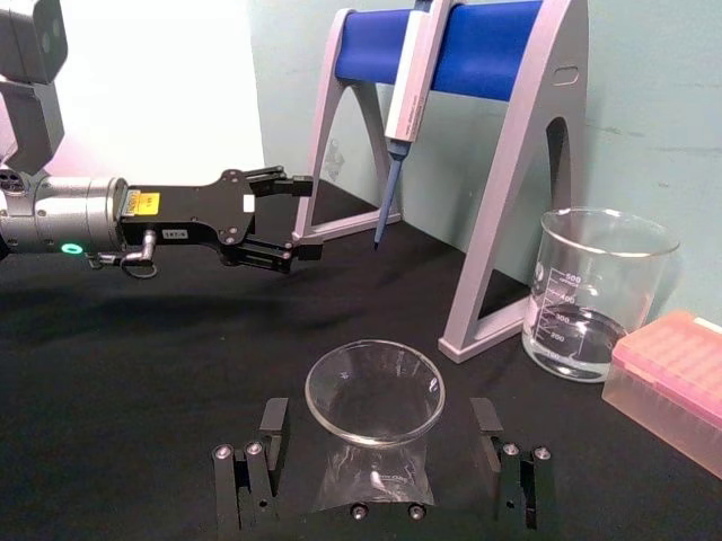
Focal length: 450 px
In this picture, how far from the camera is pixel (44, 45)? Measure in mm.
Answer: 230 mm
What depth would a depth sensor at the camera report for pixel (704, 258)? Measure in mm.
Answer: 337 mm
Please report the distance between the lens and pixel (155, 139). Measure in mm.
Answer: 961 mm
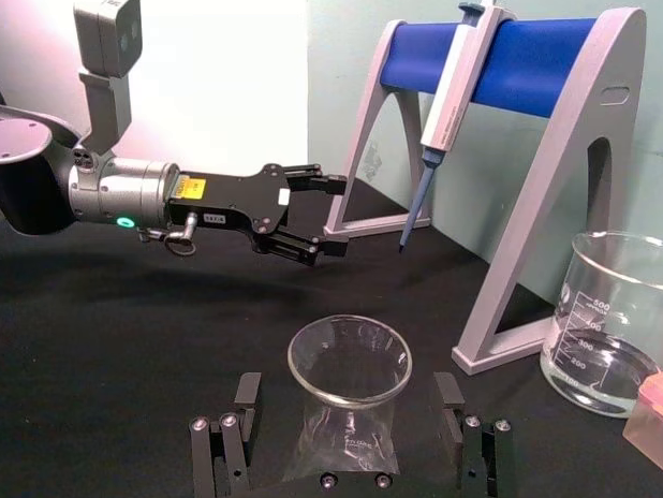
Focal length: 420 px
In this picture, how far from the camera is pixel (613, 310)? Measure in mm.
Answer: 287 mm
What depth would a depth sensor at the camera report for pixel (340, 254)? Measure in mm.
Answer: 341 mm
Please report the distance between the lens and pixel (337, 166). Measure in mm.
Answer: 945 mm
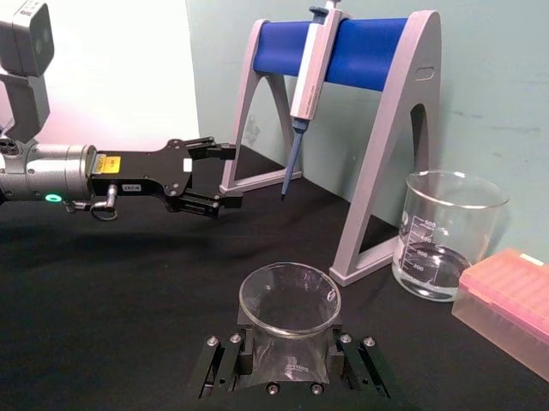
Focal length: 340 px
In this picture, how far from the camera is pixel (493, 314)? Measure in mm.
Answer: 301 mm
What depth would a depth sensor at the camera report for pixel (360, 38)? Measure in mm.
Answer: 351 mm
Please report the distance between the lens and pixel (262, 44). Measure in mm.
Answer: 494 mm
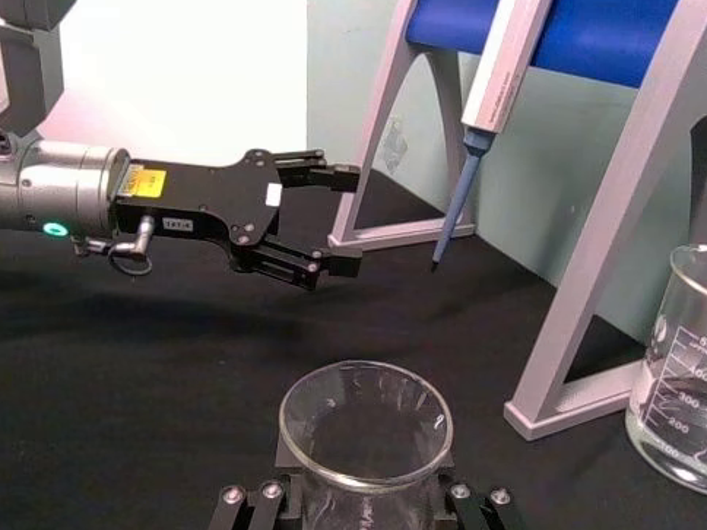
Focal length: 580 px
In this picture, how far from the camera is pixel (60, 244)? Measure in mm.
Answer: 558 mm
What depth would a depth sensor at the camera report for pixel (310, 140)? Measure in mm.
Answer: 1087 mm
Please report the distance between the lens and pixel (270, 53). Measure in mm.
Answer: 1017 mm
